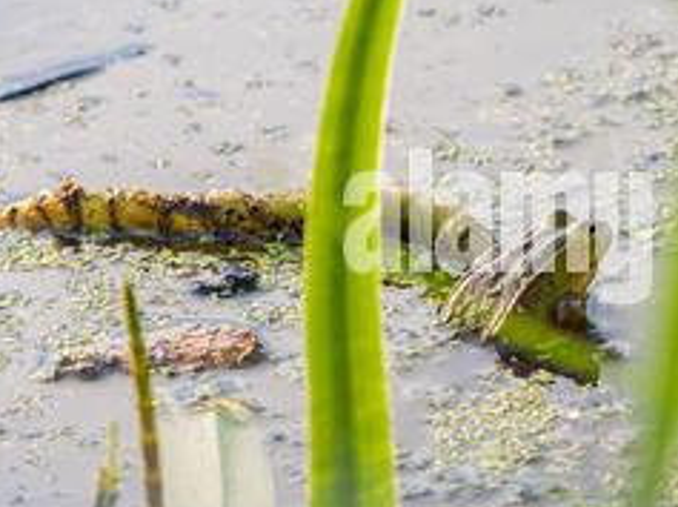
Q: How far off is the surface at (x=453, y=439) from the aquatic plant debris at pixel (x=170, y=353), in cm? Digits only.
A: 11.6
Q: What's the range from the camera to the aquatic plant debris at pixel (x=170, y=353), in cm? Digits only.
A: 113.9
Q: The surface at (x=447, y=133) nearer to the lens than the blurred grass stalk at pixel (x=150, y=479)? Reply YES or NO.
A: NO.
